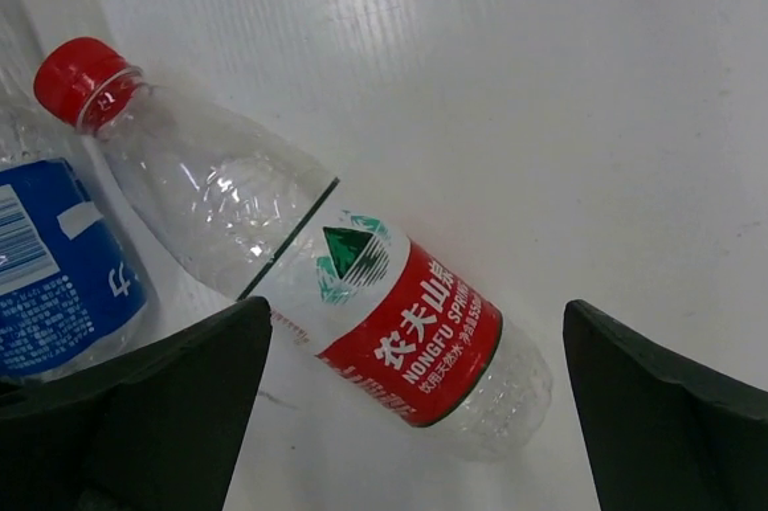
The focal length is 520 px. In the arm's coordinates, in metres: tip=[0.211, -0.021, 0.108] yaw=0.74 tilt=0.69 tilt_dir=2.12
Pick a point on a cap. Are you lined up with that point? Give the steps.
Cap: pixel (80, 68)
Spot straight below the gripper: (401, 274)
Gap right in the image ≈ -0.112 m
Gap up in the image ≈ 0.073 m
Image right, in the arm's axes = (cos(yaw), sin(yaw)) = (cos(0.74), sin(0.74)) = (0.738, 0.674)
Image up, in the arm's axes = (-sin(yaw), cos(yaw)) = (-0.674, 0.738)
Move = gap right × image right + gap up × image up = -0.112 × (0.738, 0.674) + 0.073 × (-0.674, 0.738) = (-0.132, -0.022) m
Goal = tip + move = (0.211, -0.021) + (-0.132, -0.022) = (0.079, -0.043) m
Length of the move = √((-0.132)² + (-0.022)²) = 0.134 m
Lined up (within 0.02 m)? 0.134 ≥ 0.02, so no
